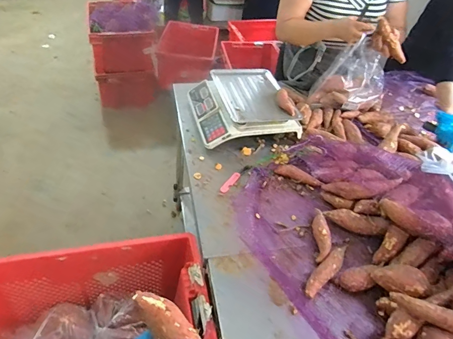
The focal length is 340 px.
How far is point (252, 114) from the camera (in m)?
1.135
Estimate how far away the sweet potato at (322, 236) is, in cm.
83.8
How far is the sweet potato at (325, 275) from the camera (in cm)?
76.4
